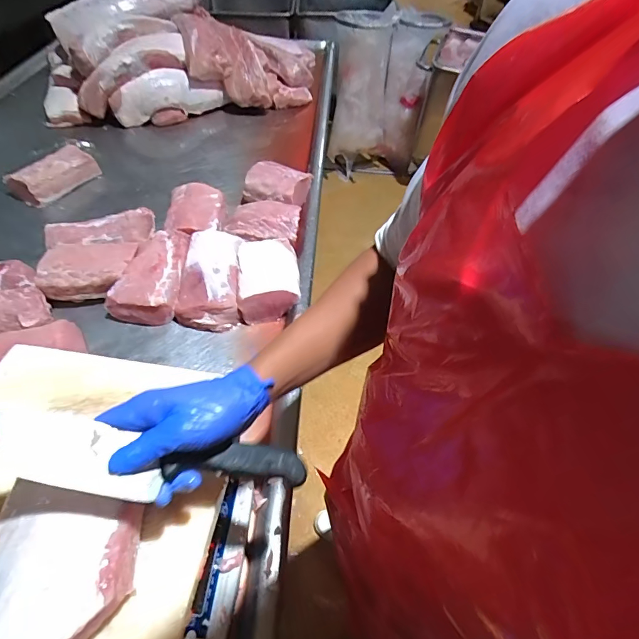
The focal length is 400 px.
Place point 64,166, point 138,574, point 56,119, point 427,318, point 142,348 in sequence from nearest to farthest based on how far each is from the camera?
point 427,318, point 138,574, point 142,348, point 64,166, point 56,119

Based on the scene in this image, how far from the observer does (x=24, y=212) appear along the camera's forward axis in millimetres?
1019

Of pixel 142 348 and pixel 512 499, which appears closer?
pixel 512 499

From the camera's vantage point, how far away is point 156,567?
0.364 meters

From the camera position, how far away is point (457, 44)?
237.7cm

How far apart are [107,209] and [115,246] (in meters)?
0.314

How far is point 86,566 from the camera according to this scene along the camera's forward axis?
318mm

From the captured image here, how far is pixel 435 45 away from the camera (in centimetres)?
231.4

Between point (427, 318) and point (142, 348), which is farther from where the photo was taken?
point (142, 348)

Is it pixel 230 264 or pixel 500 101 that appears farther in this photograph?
pixel 230 264

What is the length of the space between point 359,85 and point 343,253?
975 millimetres

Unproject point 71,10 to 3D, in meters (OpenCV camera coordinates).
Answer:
(-0.768, -0.959, 1.246)

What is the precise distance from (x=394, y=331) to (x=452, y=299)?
0.221 feet

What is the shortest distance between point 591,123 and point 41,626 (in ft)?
1.509

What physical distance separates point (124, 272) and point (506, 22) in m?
0.721

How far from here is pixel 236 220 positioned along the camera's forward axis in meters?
0.901

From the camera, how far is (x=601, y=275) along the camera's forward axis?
0.160 metres

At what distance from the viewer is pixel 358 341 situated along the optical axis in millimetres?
428

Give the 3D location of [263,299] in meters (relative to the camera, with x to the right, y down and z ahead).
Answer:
(-0.104, -0.038, 0.746)

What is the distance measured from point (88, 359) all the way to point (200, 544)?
0.850 ft

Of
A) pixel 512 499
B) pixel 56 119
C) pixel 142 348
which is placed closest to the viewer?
pixel 512 499

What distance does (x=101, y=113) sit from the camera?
1278 mm

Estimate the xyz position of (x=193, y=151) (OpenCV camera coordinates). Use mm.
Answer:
(-431, -572, 1371)
